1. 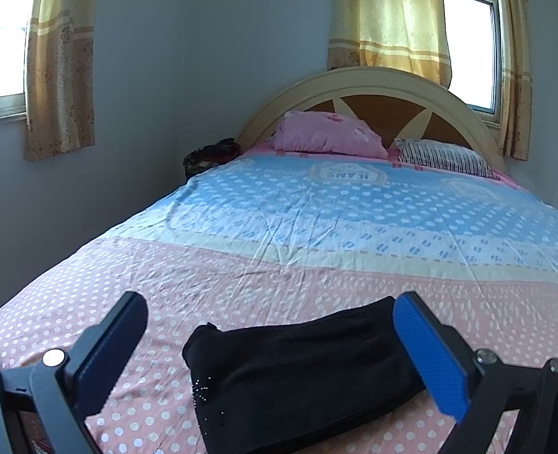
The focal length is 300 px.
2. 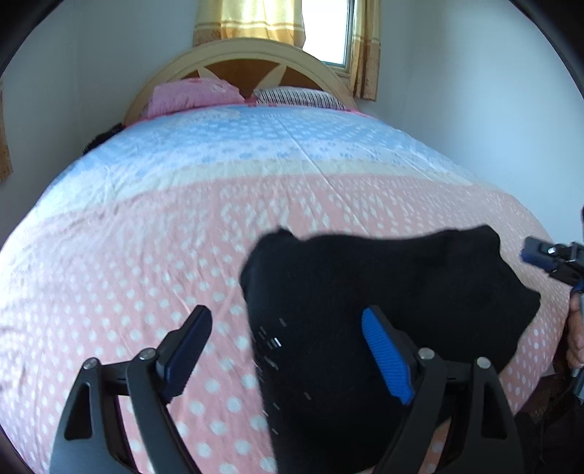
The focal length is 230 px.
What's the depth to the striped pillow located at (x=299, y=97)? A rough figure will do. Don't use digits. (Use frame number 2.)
forty-nine inches
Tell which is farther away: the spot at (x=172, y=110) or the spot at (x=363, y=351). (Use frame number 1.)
the spot at (x=172, y=110)
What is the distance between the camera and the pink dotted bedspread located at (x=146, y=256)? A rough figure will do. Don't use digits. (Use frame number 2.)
eight inches
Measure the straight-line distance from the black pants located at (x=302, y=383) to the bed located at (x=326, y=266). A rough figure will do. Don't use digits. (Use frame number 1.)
twelve inches
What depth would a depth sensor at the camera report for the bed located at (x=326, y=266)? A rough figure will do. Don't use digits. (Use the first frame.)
twenty-two inches
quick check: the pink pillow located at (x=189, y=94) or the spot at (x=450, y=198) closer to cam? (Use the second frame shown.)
the spot at (x=450, y=198)
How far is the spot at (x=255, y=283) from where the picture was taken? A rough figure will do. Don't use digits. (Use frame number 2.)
six inches
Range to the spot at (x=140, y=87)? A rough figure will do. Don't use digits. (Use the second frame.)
forty-four inches
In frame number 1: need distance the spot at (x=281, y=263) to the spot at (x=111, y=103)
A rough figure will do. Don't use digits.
fifty-six inches
